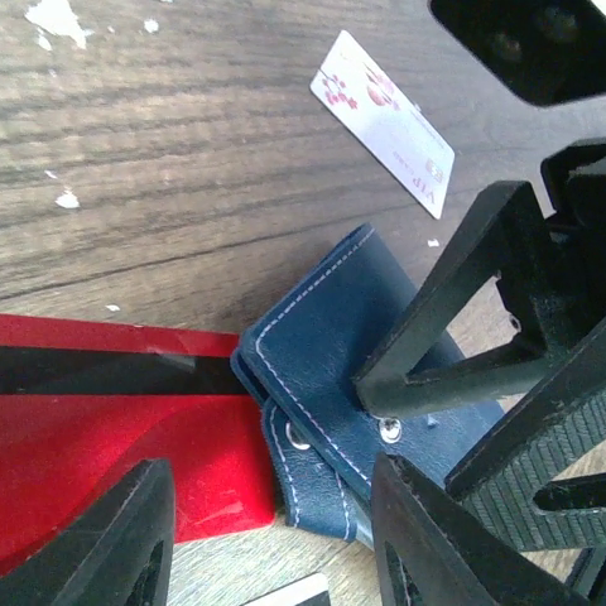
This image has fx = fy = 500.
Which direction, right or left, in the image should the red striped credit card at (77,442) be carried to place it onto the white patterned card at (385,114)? right
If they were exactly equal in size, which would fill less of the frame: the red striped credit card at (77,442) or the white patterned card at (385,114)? the white patterned card
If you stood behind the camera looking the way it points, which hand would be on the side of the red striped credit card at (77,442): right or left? left
